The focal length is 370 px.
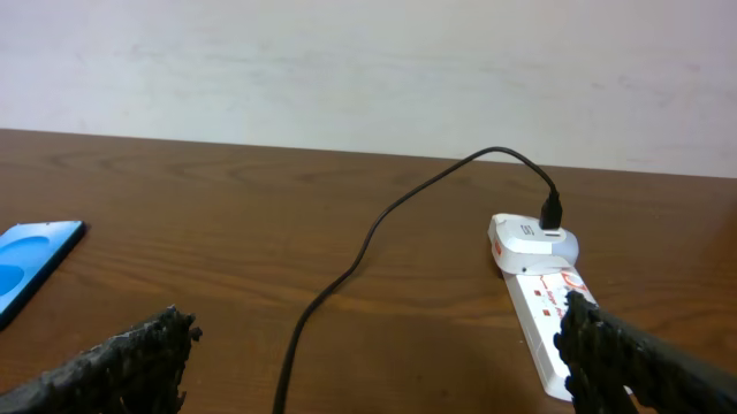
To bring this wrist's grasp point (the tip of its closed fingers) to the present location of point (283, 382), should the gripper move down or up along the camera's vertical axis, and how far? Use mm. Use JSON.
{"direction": "down", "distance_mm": 92}

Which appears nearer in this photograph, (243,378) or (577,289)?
(243,378)

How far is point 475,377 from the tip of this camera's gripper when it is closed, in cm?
21.6

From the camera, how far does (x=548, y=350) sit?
269 millimetres

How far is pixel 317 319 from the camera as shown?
0.317m

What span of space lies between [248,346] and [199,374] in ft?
0.124

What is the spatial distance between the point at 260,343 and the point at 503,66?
0.487m

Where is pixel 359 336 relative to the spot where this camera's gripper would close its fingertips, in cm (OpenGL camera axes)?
(-0.4, -7.2, -20.8)

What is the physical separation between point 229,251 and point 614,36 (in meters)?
0.570

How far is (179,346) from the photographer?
9.0 cm

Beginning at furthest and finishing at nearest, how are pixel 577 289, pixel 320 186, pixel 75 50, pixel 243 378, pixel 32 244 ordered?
pixel 75 50, pixel 320 186, pixel 32 244, pixel 577 289, pixel 243 378

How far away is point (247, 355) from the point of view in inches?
11.19

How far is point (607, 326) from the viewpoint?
77 mm

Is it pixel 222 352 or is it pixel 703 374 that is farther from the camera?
pixel 222 352

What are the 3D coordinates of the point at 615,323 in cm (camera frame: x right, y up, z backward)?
(5.2, -2.5, -7.7)

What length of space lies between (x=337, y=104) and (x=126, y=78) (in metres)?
0.345

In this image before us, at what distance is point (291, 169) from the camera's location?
56.6cm

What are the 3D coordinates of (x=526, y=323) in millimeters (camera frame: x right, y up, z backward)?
(133, -97, -305)

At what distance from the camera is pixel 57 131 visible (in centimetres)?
66.1

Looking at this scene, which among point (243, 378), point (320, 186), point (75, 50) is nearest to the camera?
point (243, 378)

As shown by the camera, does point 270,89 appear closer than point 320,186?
No

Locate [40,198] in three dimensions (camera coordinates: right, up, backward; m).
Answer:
(-0.421, 0.009, -0.481)

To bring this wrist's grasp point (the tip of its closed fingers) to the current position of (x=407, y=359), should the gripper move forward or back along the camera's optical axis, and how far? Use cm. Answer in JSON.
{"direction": "forward", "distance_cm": 19.0}

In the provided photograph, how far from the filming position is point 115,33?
22.11 inches

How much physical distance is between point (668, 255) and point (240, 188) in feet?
1.700

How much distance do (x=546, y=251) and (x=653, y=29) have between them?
402 millimetres

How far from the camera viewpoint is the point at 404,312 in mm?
326
